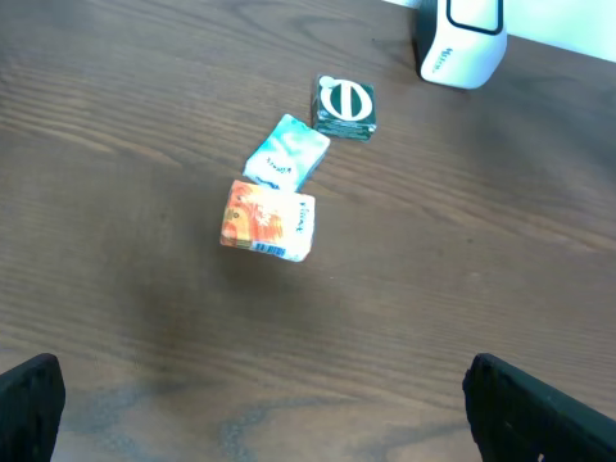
[request] Could you estimate how far the orange snack packet at column 267, row 226 is from the fingertips of the gripper? Tell me briefly.
[reply] Estimated at 25.0 centimeters.
[request] How far is the small barcode at column 276, row 250 in front of your fingers, counting only the direction they point? Tell me briefly.
[reply] Still 23.4 centimeters.
[request] Is the small barcode at column 276, row 250 to your left, gripper-wise?
[reply] no
